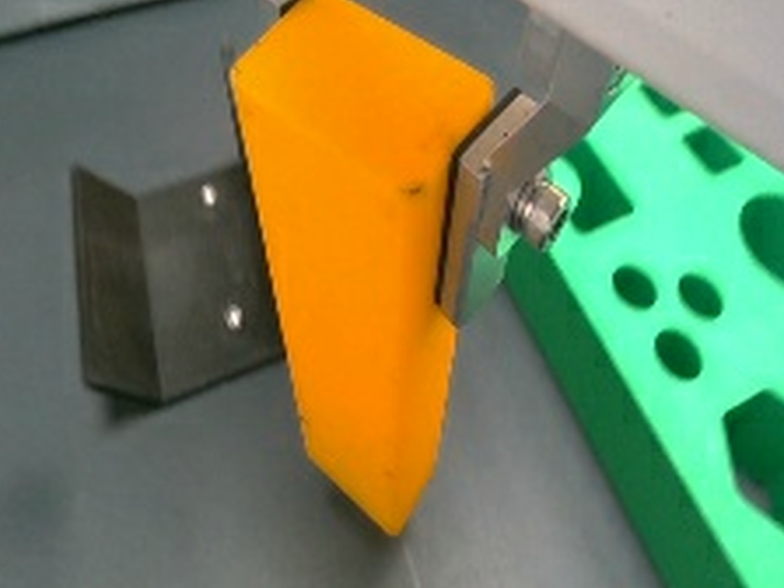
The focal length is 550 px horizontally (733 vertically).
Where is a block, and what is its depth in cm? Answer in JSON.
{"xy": [351, 124], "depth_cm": 12.2}
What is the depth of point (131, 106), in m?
0.402
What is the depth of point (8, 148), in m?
0.383
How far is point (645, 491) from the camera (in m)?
0.248
